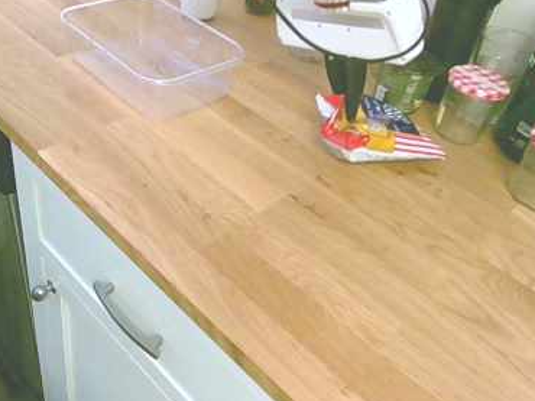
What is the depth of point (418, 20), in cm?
62.0
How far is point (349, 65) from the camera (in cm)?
70.5
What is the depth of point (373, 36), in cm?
64.6
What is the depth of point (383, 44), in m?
0.64
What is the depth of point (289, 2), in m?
0.72
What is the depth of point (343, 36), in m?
0.68
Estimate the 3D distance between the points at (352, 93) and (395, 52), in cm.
9.9
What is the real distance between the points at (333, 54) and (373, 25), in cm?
8.2
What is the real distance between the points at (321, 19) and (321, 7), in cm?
3.1
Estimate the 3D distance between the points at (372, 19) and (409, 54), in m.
0.06
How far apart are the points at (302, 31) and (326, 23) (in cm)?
4.2
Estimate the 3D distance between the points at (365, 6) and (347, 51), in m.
0.07
